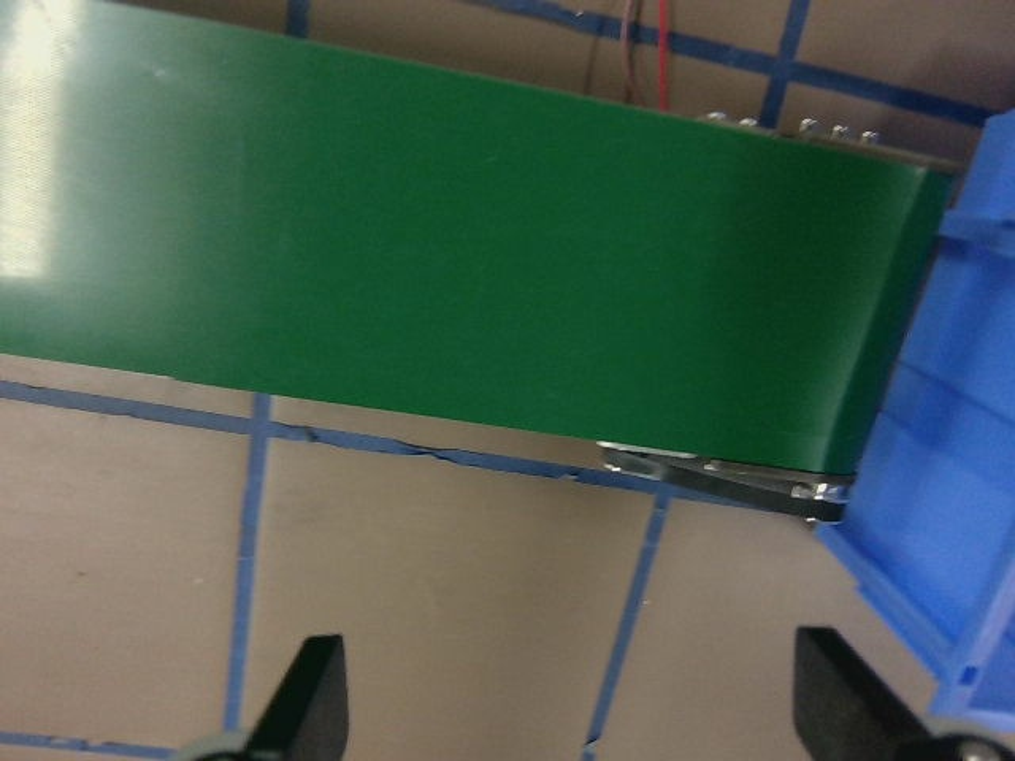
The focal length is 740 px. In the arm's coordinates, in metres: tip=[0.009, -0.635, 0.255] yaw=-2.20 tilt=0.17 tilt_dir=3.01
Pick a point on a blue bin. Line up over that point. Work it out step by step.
Blue bin: at (925, 538)
Where the gripper would land: (503, 402)
Error right in the image: about 0.215 m
Error up in the image: about -0.082 m
Image right, in the arm's axes = (cos(yaw), sin(yaw)) = (cos(-2.20), sin(-2.20)) = (-0.589, -0.808)
Image up, in the arm's axes = (-sin(yaw), cos(yaw)) = (0.808, -0.589)
Move = error right * image right + error up * image up = 0.215 * (-0.589, -0.808) + (-0.082) * (0.808, -0.589) = (-0.193, -0.125) m
New position = tip + move = (0.009, -0.635) + (-0.193, -0.125) = (-0.184, -0.760) m
Length of the move = sqrt((-0.193)^2 + (-0.125)^2) = 0.230 m
Already lined up (within 0.02 m)? 0.230 >= 0.02, so no
